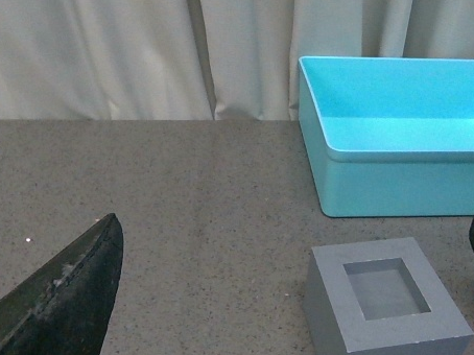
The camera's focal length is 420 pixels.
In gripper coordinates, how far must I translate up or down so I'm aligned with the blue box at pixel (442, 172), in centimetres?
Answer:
down 17.6 centimetres
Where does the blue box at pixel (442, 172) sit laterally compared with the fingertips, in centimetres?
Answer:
right 19.1 centimetres
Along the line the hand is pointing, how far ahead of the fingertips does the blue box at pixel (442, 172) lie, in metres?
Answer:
about 0.288 metres
